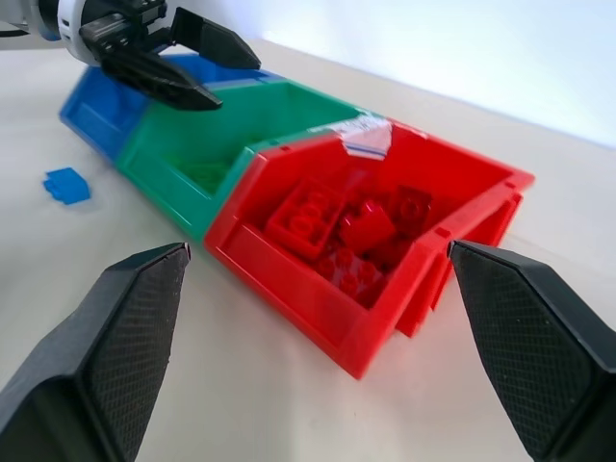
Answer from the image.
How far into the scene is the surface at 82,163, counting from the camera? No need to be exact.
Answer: 35cm
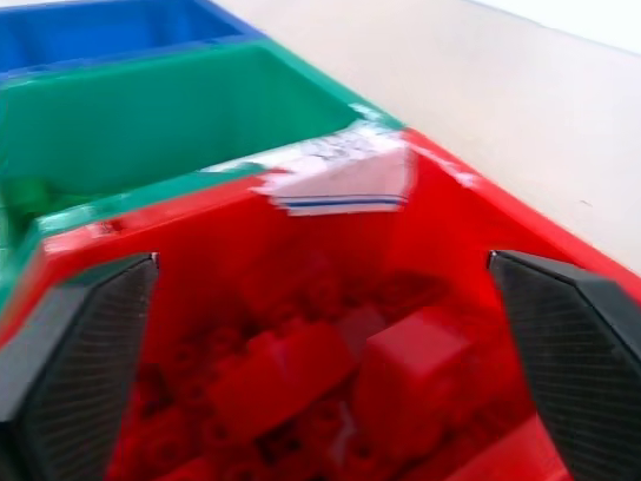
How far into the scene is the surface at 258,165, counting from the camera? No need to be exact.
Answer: 17cm
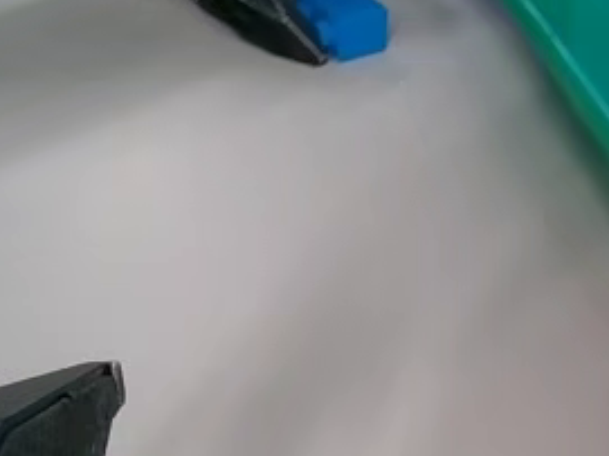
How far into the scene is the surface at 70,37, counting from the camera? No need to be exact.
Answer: 31cm
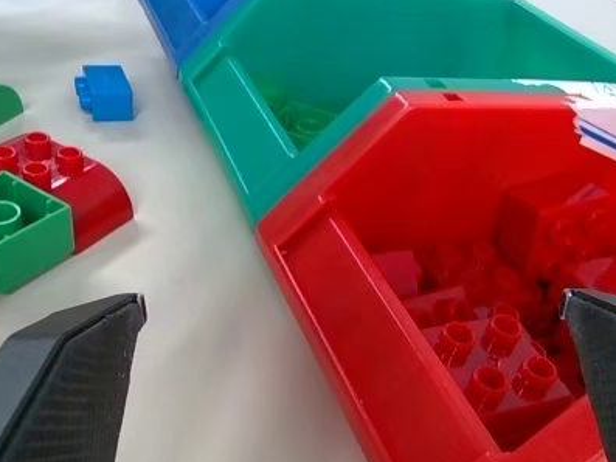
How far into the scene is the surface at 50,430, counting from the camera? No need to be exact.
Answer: 7cm
